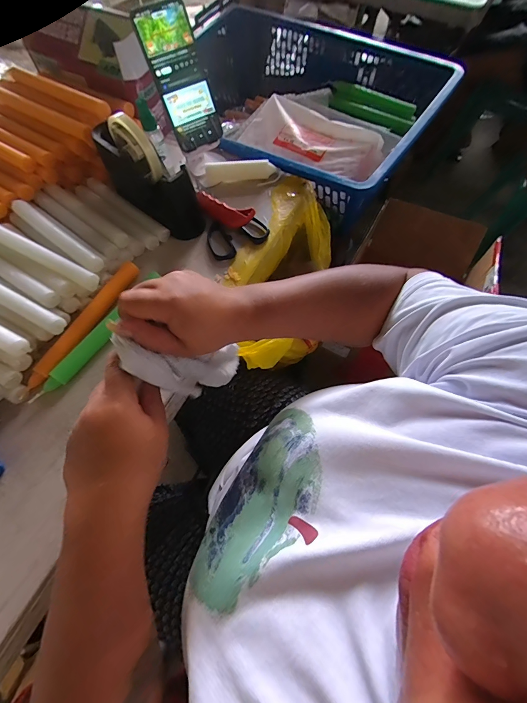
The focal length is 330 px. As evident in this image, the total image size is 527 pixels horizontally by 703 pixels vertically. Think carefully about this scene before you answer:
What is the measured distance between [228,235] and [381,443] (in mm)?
409

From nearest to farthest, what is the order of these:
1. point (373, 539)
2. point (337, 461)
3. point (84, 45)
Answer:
point (373, 539) < point (337, 461) < point (84, 45)

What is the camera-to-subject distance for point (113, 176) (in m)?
0.525

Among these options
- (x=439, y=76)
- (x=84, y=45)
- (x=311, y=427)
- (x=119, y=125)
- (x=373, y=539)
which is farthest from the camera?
(x=439, y=76)

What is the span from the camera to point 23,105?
53.9 centimetres

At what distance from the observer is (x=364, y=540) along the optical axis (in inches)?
7.54

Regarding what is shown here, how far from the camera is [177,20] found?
430mm

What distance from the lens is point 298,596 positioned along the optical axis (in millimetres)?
199

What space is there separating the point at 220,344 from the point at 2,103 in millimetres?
625

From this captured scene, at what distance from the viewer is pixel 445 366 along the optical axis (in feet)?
0.789

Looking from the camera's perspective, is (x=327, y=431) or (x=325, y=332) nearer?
(x=327, y=431)

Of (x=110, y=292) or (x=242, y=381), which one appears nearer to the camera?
(x=110, y=292)

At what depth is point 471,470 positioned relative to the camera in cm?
18.1

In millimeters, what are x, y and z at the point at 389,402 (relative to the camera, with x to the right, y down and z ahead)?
(94, 38, 243)

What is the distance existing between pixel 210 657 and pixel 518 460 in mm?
221

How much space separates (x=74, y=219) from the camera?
1.651 feet

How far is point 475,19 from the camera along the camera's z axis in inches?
36.84

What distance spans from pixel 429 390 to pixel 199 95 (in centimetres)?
52.6

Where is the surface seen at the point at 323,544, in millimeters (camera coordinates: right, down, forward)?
(38, 120, 206)

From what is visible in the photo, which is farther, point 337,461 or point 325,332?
point 325,332

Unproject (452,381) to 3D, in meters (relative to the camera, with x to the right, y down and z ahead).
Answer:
(0.133, 0.021, 0.228)

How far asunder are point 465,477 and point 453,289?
18.9 centimetres

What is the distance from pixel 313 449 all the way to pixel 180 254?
383mm
